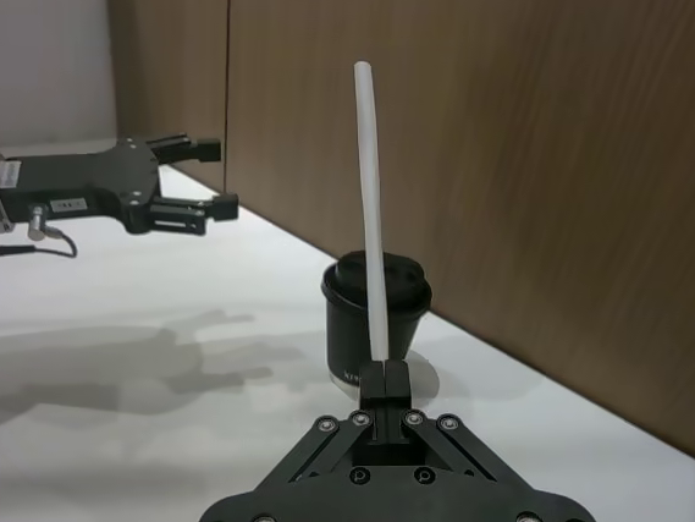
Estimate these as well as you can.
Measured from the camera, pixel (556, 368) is 46.4 cm away.
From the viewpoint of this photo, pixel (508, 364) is 47.9 cm away.
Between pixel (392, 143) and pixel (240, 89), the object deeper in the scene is pixel (240, 89).
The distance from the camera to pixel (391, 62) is 49.6 cm.
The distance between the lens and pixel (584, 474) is 36.8 cm.
